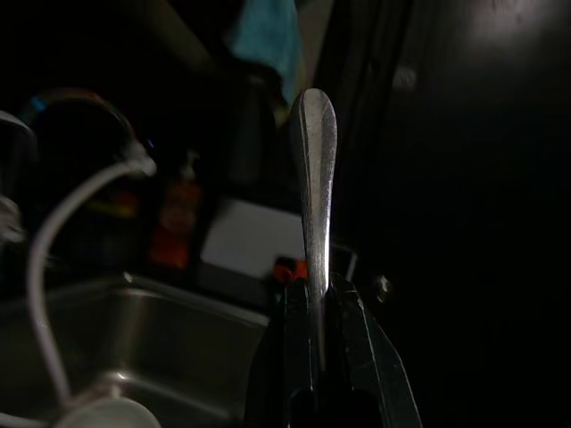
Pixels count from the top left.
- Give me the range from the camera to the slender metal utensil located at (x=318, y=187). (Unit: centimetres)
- 10.9 centimetres
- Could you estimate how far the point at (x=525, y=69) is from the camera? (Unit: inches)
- 34.9 inches
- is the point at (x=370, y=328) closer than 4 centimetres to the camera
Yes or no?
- No
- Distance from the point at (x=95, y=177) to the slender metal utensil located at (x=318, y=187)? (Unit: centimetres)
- 48.3 centimetres
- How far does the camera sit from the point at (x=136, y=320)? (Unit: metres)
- 0.680 metres
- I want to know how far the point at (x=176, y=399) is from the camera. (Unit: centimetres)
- 66.9 centimetres
